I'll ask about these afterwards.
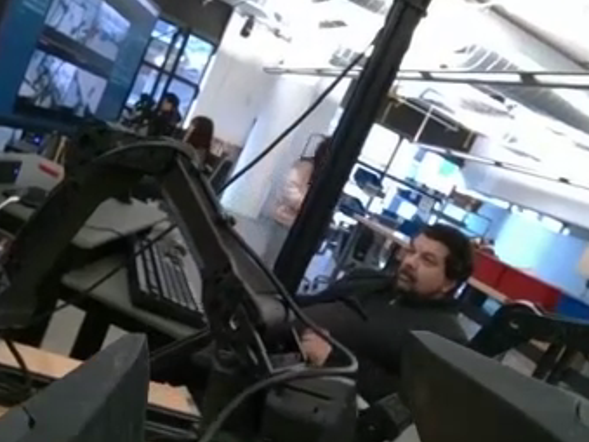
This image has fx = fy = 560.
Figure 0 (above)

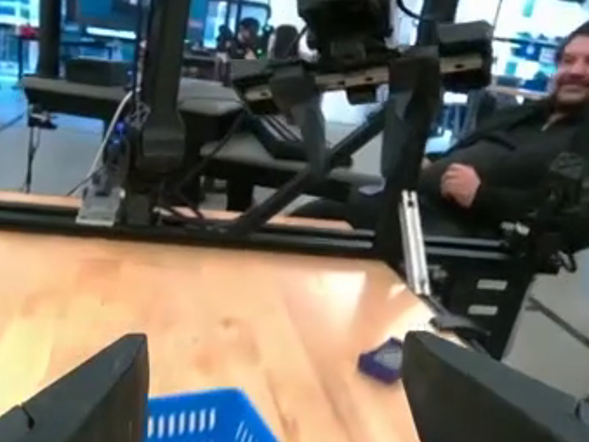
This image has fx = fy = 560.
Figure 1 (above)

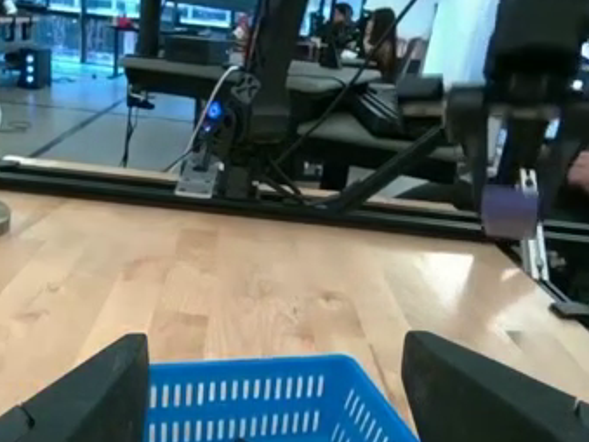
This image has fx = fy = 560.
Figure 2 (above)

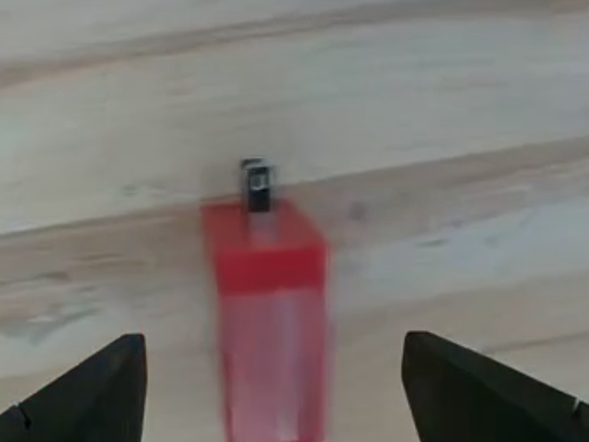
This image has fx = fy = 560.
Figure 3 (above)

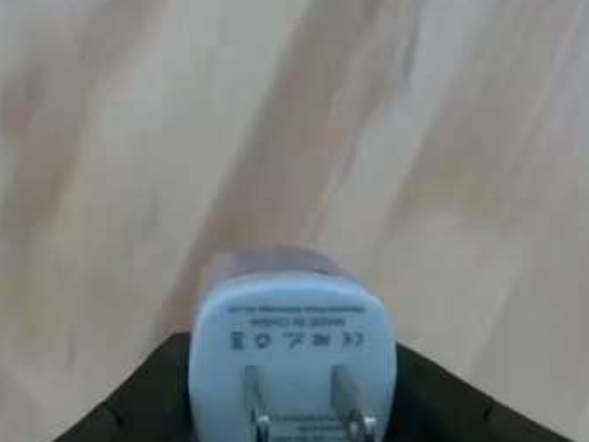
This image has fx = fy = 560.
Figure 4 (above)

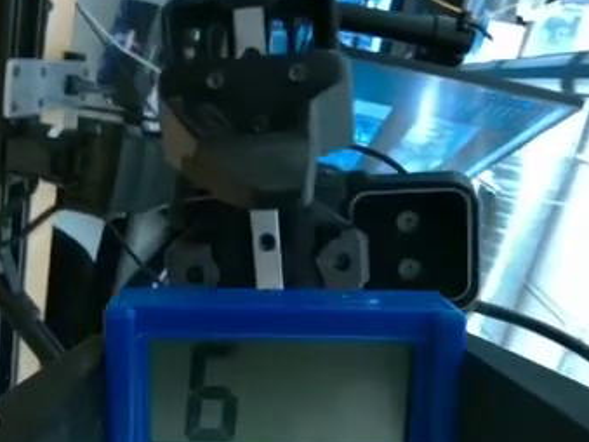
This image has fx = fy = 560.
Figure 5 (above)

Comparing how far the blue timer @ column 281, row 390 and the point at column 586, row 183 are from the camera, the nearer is the blue timer @ column 281, row 390.
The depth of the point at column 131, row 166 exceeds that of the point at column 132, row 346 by 0.41 meters.
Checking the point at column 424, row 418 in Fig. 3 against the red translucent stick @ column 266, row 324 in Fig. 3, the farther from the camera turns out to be the red translucent stick @ column 266, row 324 in Fig. 3.
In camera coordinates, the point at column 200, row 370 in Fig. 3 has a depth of 0.18 meters.
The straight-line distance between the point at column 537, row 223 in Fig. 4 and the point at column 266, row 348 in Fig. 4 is 0.13 meters.
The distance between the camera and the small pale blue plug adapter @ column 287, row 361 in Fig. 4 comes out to 0.08 meters.
